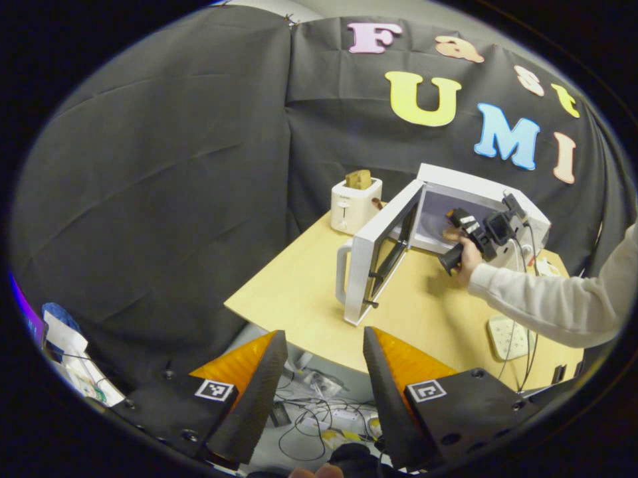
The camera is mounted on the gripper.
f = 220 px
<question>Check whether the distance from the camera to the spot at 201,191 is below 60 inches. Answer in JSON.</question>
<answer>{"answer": true}</answer>
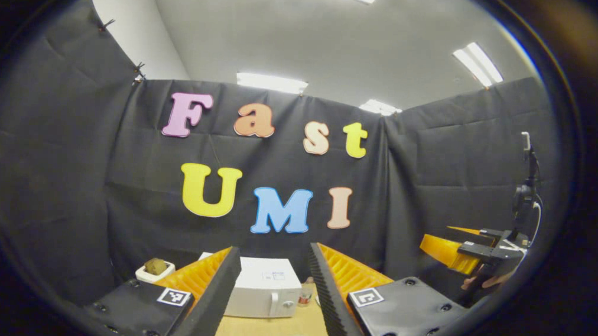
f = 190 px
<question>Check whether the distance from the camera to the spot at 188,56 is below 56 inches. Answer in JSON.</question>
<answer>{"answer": false}</answer>
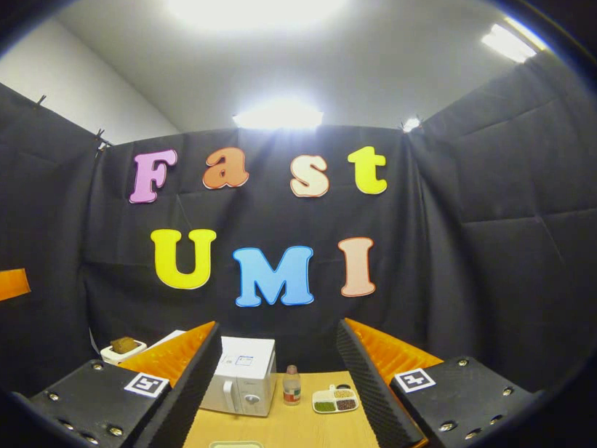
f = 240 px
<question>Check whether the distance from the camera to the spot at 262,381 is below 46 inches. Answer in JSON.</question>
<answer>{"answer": true}</answer>
